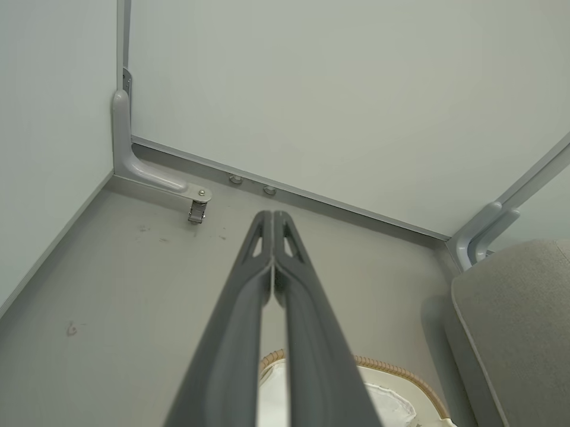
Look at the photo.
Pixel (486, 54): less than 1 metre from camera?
yes

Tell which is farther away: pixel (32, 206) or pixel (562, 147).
Pixel (562, 147).

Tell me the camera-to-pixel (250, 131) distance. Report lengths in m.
Close to 0.668 metres.

